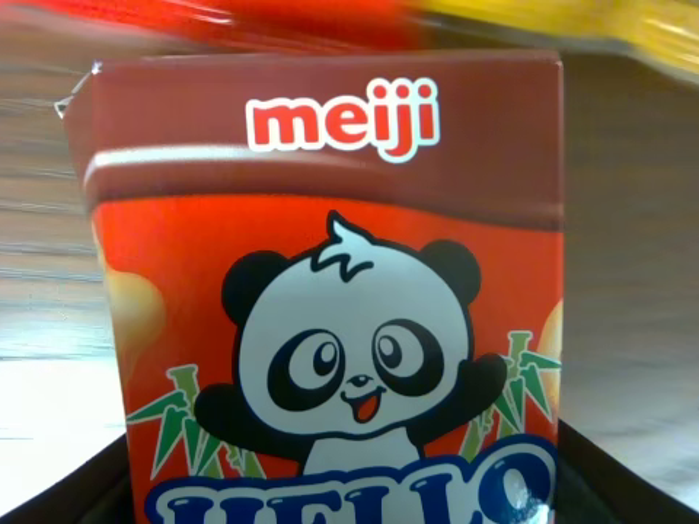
(1) Distance of the Meiji box at pixel x=335, y=291 from the lens, in cm? No need to be exact.
Solution: Approx. 6 cm.
(2) Distance of pixel x=392, y=366 from the lens, in cm? No need to be exact.
Solution: Approx. 6 cm.
(3) Distance of pixel x=594, y=478 from the lens, in cm? No need to be exact.
Solution: Approx. 6 cm.
